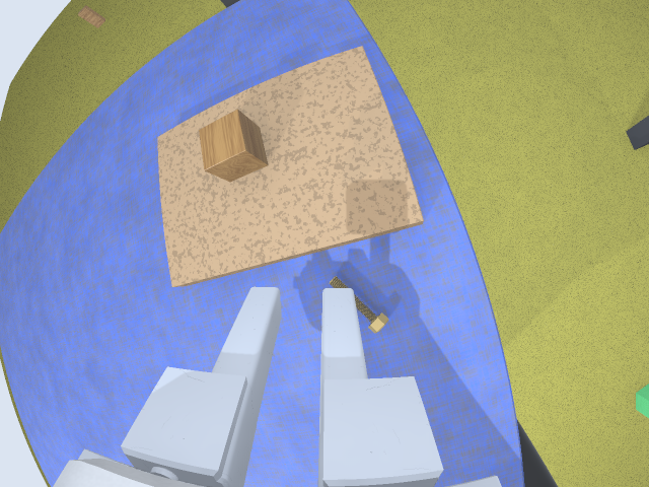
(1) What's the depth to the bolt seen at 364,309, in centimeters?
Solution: 25.7 cm
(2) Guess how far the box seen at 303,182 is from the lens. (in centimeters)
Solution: 26.5 cm
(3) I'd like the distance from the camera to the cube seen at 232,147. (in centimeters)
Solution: 23.8 cm
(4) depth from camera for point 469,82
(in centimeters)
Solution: 90.7 cm
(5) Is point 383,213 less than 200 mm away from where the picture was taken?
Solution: no
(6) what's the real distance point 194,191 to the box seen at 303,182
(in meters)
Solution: 0.123 m
